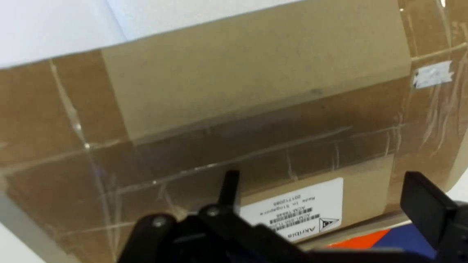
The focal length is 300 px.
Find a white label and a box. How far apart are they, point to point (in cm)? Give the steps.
White label: pixel (433, 75), depth ≈ 14.5 cm
Box: pixel (309, 92), depth ≈ 13.9 cm
Offset across the image ≈ 6.2 cm
Depth offset = 14.5 - 13.9 = 0.6 cm
Total distance = sqrt(offset across the image^2 + depth offset^2) = sqrt(6.2^2 + 0.6^2) = 6.2 cm
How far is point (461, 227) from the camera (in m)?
0.10
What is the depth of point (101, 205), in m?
0.14
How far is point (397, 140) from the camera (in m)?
0.16
